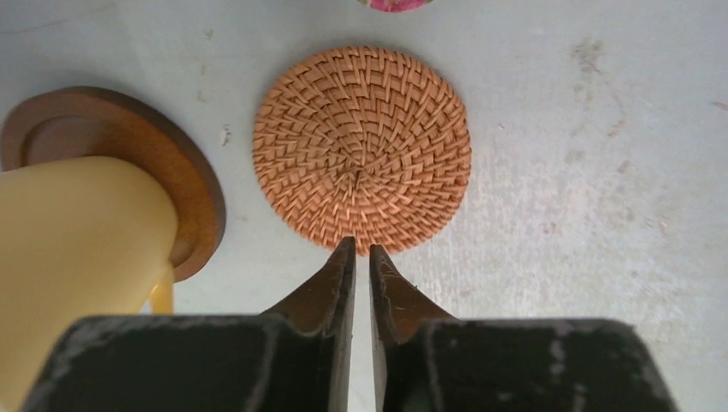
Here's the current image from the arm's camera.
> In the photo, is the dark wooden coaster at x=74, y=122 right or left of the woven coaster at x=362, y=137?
left
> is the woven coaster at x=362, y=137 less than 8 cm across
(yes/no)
no
